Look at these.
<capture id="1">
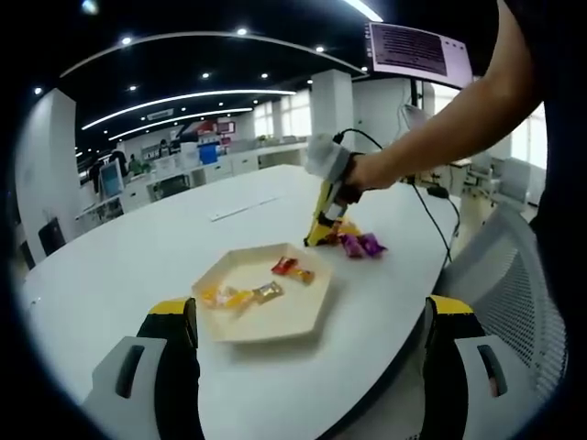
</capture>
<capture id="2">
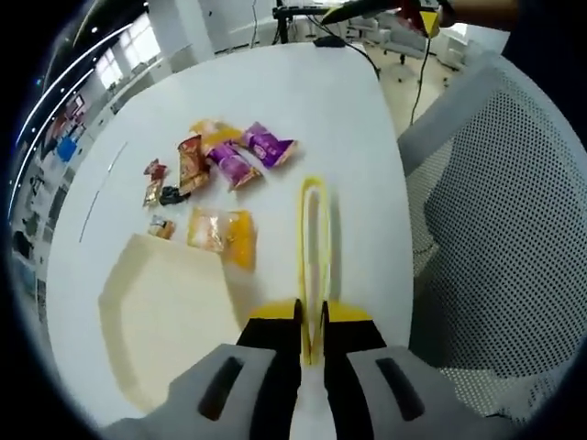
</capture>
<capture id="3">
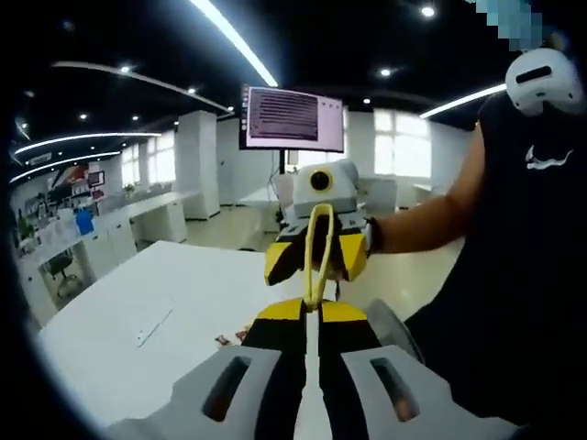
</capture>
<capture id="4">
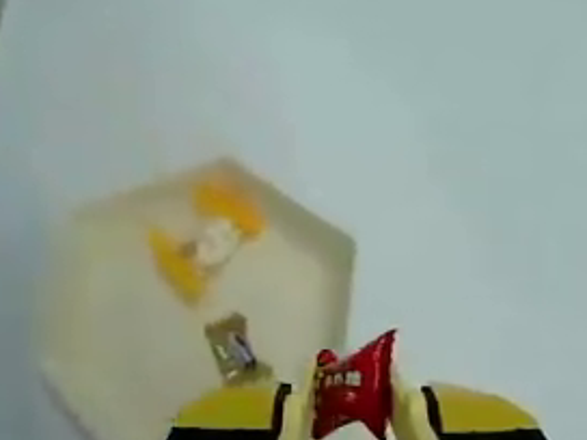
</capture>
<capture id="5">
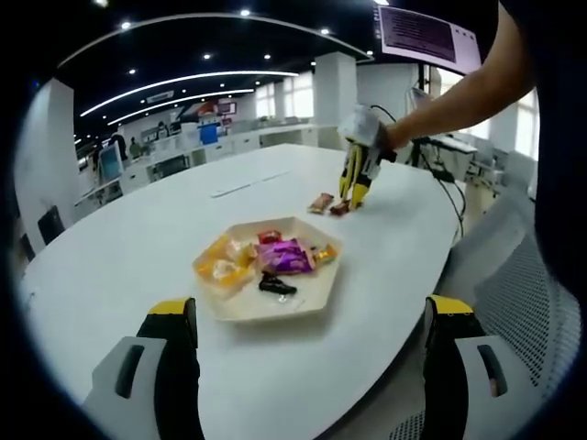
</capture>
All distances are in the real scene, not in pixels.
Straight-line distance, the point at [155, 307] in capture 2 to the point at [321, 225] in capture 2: 7.3 inches.
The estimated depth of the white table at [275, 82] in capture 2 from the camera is 11.5 inches.
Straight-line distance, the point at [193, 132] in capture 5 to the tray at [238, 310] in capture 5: 101.1 inches.
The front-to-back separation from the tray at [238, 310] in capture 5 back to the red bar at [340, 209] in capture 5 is 8.2 inches.
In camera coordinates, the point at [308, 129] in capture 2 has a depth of 8.7 inches.
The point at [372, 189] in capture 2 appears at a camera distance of 7.0 inches.
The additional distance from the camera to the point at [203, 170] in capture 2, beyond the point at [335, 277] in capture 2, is 1.5 inches.
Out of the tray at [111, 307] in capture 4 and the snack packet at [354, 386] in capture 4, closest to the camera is the snack packet.
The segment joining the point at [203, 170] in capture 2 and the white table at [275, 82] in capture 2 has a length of 9.1 inches.
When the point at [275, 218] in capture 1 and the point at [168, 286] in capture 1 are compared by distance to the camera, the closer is the point at [168, 286] in capture 1.
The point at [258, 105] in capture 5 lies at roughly 230.3 inches from the camera.
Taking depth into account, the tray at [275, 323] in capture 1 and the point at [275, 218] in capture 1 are 14.1 inches apart.
